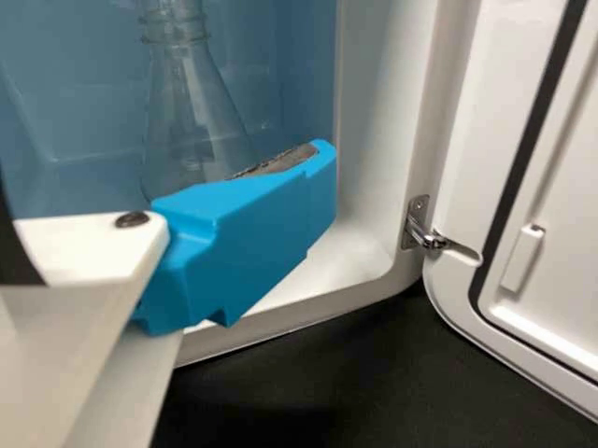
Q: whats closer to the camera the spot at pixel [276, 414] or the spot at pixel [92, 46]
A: The spot at pixel [276, 414]
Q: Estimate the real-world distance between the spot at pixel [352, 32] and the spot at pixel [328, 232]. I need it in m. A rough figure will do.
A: 0.12 metres
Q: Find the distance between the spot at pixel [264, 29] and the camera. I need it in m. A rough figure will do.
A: 0.31 metres
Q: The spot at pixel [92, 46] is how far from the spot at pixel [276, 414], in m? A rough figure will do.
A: 0.27 metres
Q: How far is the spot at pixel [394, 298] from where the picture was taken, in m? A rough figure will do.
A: 0.25 metres
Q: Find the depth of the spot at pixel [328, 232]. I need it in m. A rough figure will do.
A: 0.26 metres
